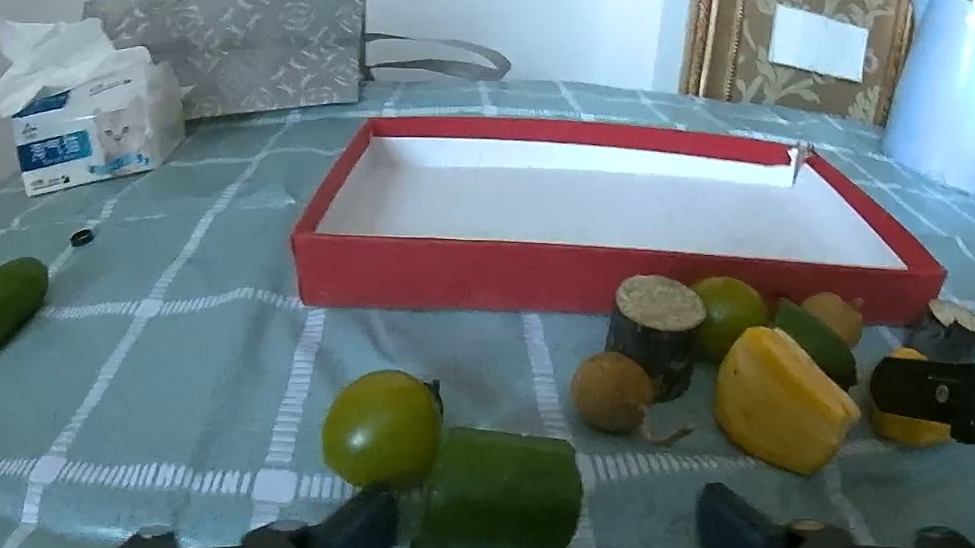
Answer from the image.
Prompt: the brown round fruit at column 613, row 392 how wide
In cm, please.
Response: 2.6 cm

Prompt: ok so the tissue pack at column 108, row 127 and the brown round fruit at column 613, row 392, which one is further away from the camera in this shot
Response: The tissue pack

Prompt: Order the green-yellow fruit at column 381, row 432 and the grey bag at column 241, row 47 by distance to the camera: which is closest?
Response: The green-yellow fruit

